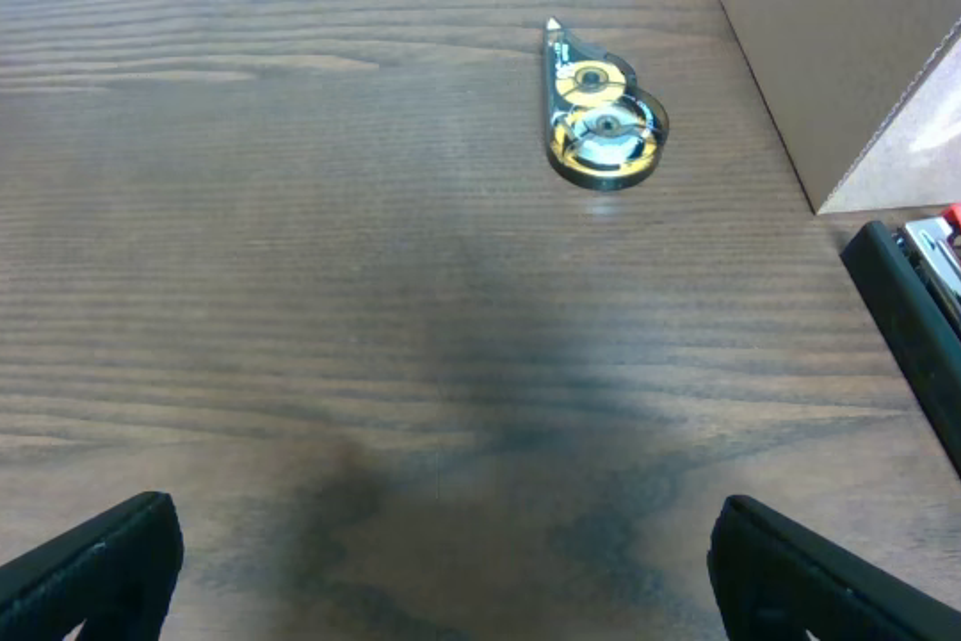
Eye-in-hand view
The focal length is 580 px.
Aiming the tool tip at the box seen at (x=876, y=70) without moving forward requires 13.9 cm to the right and 6.4 cm up.
The gripper's remaining advance to be level with the box is 12.8 cm.
